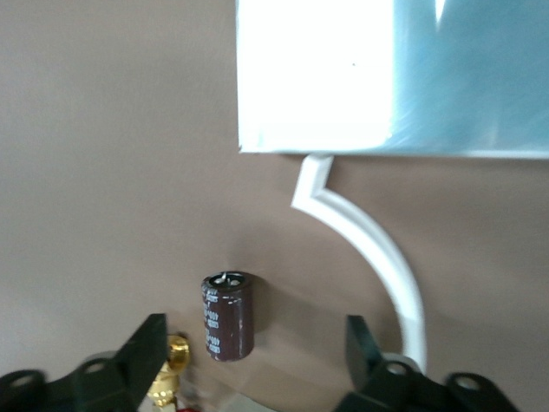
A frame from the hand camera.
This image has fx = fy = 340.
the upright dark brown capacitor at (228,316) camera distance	18.2 centimeters
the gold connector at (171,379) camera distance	22.6 centimeters
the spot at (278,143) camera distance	14.4 centimeters
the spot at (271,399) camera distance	22.0 centimeters
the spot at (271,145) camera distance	14.5 centimeters
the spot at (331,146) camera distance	13.6 centimeters
